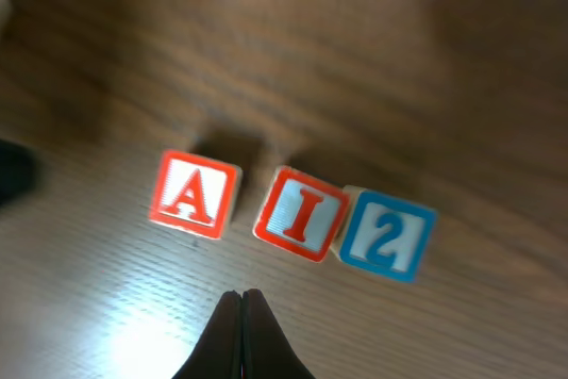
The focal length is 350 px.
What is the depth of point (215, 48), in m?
0.16
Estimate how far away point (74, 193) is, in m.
0.17
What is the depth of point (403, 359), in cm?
16.4
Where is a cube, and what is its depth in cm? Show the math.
Position in the image: (302, 209)
Opposite edges: (265, 199), (337, 229)
Size in the image = √((337 - 265)² + (229 - 199)²) = 78 px
Physical size ≈ 3.0 cm
Depth = focal length · physical size / size in the image = 350 · 3.0 / 78 = 13.5 cm
